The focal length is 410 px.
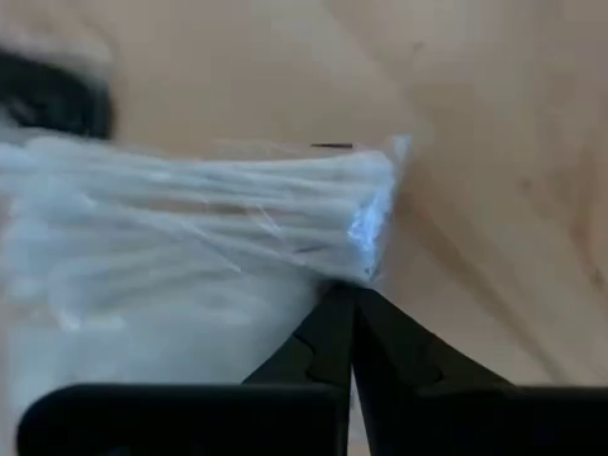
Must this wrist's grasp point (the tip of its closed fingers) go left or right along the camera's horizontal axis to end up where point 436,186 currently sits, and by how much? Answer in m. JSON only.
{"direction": "right", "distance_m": 0.018}

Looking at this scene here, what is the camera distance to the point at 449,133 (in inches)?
3.59

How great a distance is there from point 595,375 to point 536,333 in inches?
0.73

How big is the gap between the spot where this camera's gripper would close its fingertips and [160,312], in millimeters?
53

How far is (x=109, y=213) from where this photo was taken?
0.363ft

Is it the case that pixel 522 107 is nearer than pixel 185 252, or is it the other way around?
pixel 522 107

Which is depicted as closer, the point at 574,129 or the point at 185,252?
the point at 574,129

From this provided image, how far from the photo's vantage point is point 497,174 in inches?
3.60

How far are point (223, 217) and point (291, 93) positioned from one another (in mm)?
35

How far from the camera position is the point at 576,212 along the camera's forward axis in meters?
0.09

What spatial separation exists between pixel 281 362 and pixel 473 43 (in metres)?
0.07

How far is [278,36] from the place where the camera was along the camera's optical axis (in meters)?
0.09

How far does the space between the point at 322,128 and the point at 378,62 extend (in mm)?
19

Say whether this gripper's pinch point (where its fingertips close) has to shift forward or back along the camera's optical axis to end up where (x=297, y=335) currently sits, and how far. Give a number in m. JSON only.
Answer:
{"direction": "back", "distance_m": 0.034}

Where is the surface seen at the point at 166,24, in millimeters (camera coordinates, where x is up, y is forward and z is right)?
(48, 97, -32)

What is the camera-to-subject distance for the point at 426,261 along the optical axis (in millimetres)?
99

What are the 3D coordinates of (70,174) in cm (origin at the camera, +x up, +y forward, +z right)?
(1.4, 10.9, -6.2)

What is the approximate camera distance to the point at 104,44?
0.10 metres

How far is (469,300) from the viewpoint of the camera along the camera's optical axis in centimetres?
9.9

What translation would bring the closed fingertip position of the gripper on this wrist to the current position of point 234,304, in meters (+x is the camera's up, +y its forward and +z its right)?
(-0.001, 0.002, -0.031)

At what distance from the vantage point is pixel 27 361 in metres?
0.13

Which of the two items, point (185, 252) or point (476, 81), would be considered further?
point (185, 252)

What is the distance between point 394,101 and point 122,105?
67 millimetres

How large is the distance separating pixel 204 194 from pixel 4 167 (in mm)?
58

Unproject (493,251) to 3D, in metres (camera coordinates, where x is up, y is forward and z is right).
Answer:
(-0.006, 0.096, 0.045)
